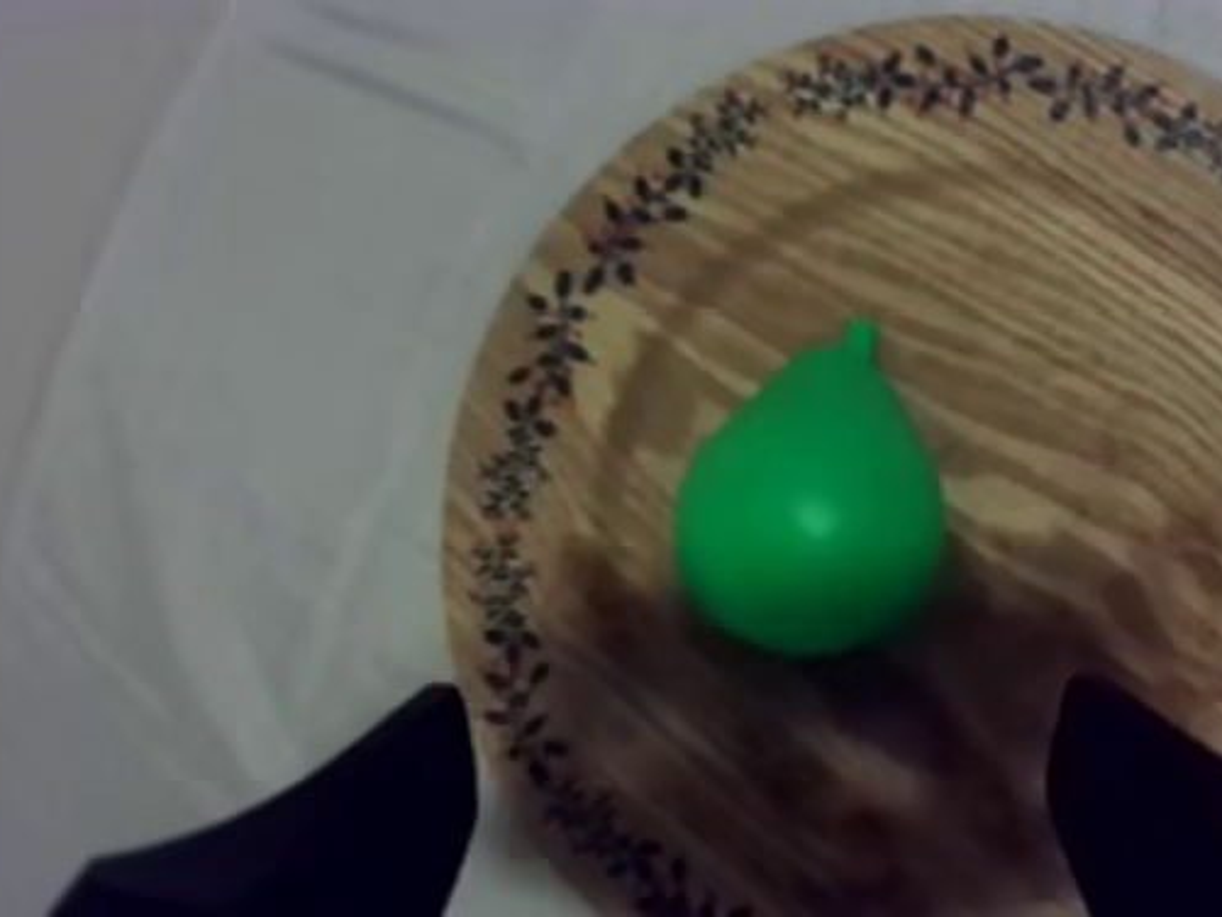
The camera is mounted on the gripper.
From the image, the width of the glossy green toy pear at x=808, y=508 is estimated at 2.8 inches.
